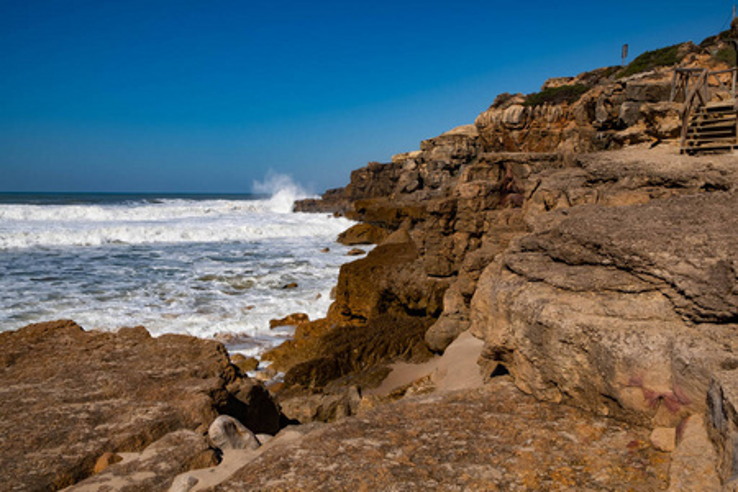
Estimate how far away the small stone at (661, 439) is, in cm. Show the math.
Edge pixels: (649, 439), (676, 439)
True size ≈ 13.8 cm
Size in the image = 676 − 649 = 27 px
Focal length ≈ 470 px
Distance = focal length × true size ÷ size in the image = 470 × 13.8 ÷ 27 = 240.2 cm
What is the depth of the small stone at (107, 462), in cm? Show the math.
Edge pixels: (92, 472), (122, 457)
True size ≈ 23.8 cm
Size in the image = √((122 − 92)² + (472 − 457)²) = 34 px
Distance = focal length × true size ÷ size in the image = 470 × 23.8 ÷ 34 = 329.0 cm
